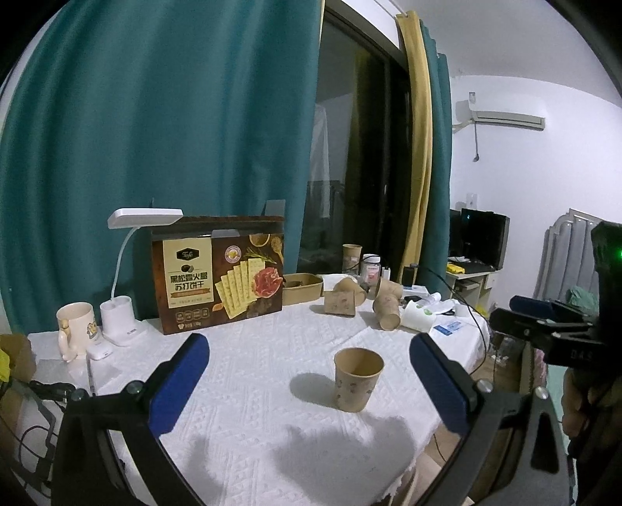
- distance from the surface at (384,320) to the surface at (327,443): 37 centimetres
- the surface at (137,158) camera distance: 42 centimetres
- range the surface at (184,119) to the surface at (137,158): 15 centimetres
- depth at the surface at (184,119): 46 centimetres
- distance camera to the surface at (405,260): 120 centimetres
- depth to the surface at (327,443): 25 centimetres
- sensor-to-surface at (435,285) distance: 121 centimetres
